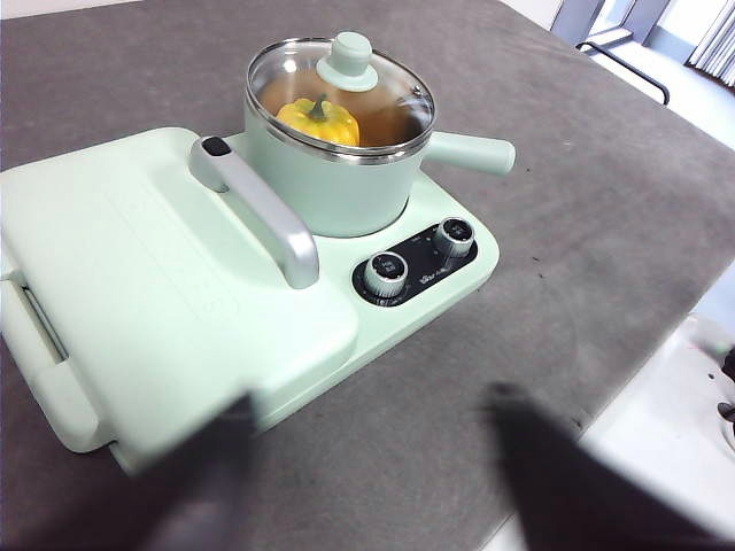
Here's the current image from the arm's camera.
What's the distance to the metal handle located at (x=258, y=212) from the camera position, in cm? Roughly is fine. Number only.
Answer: 35
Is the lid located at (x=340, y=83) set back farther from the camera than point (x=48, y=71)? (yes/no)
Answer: No.
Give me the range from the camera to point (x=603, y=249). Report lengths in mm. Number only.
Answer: 597
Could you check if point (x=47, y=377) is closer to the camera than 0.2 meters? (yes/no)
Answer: No.
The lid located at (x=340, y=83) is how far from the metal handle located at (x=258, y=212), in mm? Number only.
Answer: 126
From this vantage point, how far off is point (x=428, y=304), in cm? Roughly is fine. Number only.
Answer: 42
